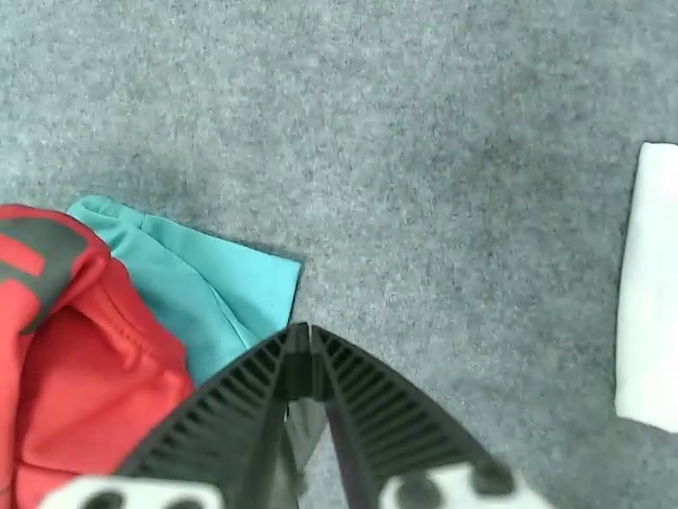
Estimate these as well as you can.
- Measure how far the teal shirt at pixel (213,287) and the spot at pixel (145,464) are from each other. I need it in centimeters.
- About 18.5 cm.
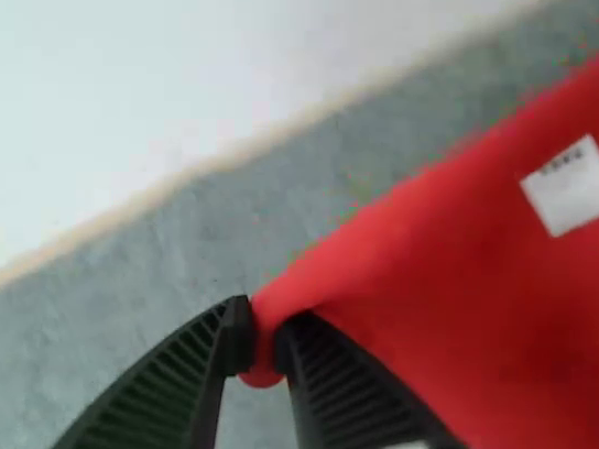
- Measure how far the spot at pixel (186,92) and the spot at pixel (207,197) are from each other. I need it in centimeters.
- About 7.0 cm.
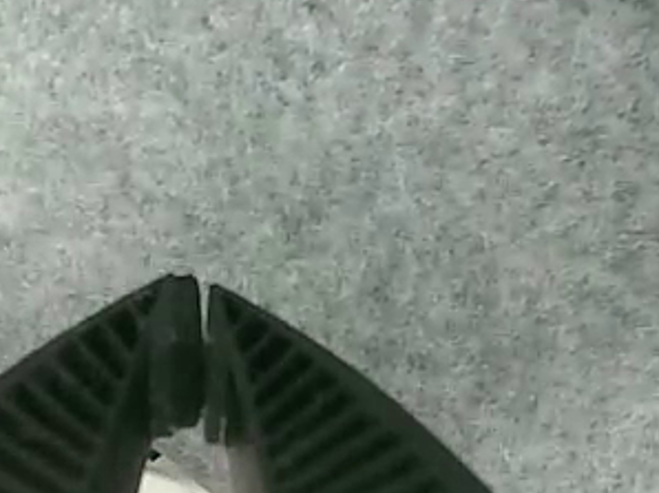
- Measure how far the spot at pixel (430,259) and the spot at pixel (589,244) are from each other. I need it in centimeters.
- About 3.3 cm.
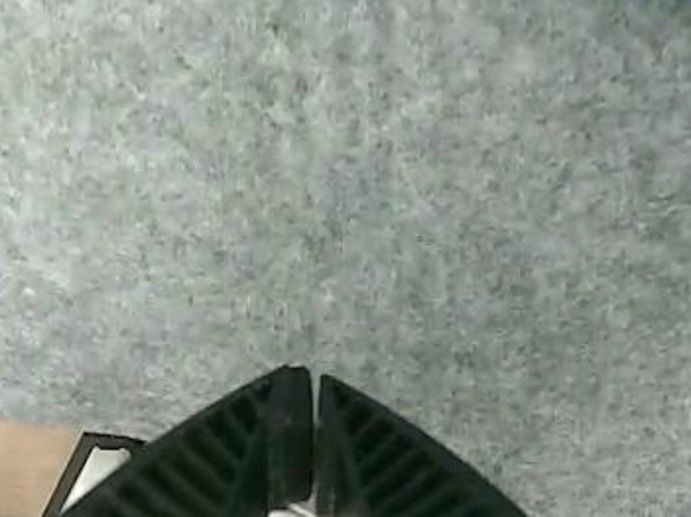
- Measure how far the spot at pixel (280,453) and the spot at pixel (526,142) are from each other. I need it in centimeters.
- About 8.4 cm.
